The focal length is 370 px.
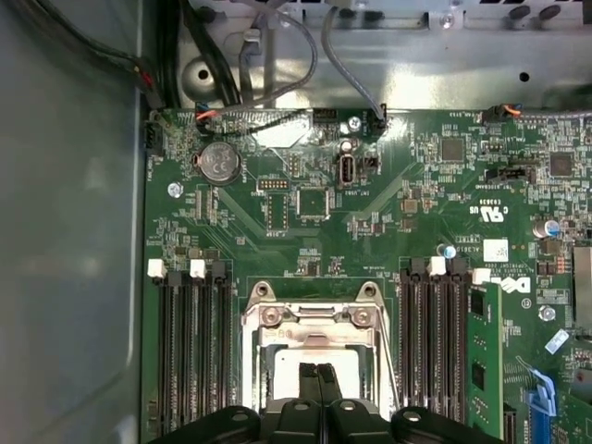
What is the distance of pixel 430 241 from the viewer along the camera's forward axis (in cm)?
19.1

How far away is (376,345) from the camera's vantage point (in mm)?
185

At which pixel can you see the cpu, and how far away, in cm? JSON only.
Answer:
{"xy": [288, 371], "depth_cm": 17.7}

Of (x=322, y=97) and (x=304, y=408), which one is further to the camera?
(x=322, y=97)

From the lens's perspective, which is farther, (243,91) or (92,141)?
(243,91)

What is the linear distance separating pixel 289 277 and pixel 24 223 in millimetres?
116

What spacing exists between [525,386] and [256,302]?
5.76 inches

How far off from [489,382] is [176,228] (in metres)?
0.167

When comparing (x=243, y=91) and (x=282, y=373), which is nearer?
(x=282, y=373)

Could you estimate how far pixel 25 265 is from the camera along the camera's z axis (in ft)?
0.367

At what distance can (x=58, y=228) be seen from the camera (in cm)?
12.8

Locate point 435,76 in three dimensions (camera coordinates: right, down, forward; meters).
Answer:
(0.080, -0.086, 0.208)

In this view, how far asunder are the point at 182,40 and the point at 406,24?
5.17 inches

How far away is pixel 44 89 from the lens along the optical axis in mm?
120

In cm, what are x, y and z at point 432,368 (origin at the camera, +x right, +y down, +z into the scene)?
(6.9, 7.3, 18.5)

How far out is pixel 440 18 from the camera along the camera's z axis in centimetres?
20.9

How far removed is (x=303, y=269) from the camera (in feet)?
0.625

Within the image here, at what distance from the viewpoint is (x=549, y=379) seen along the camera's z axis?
172 millimetres
